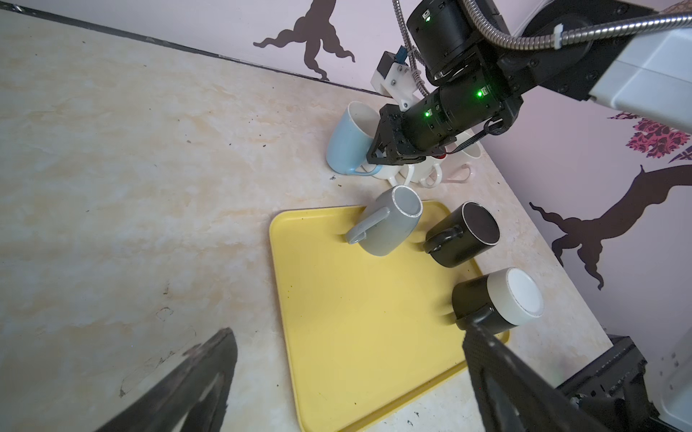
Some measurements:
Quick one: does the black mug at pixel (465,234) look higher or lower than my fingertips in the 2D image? higher
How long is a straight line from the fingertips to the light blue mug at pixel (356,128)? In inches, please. 12.7 inches
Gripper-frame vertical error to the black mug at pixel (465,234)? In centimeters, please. down: 12.4 centimeters
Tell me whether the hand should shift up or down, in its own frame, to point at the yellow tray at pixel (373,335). down
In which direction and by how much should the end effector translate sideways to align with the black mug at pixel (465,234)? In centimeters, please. right: 18.7 centimeters
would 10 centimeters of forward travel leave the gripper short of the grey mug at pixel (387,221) yes
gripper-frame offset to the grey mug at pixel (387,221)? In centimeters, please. right: 5.6 centimeters, then down: 8.5 centimeters, then forward: 23.8 centimeters
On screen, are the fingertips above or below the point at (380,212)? below
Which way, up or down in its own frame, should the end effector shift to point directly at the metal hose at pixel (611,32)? up
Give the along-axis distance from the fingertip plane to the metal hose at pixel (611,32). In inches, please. 5.2 inches
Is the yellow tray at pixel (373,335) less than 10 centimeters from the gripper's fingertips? no
